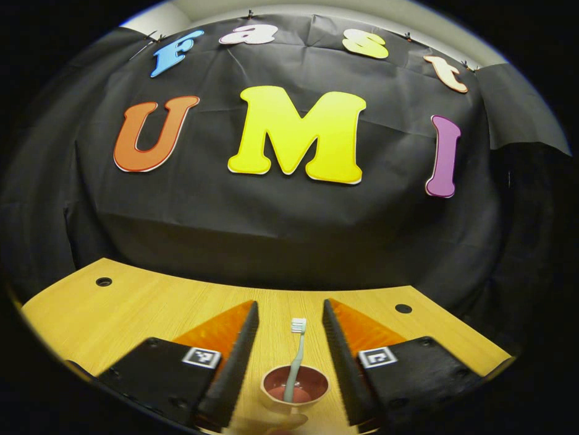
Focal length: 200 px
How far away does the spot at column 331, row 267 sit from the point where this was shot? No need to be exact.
21 inches.
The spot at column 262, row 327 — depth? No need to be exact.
13 inches.
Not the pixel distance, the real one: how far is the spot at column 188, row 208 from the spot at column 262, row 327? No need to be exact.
14 inches.
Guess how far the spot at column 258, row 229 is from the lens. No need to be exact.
19 inches.
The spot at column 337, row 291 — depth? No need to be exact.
21 inches.
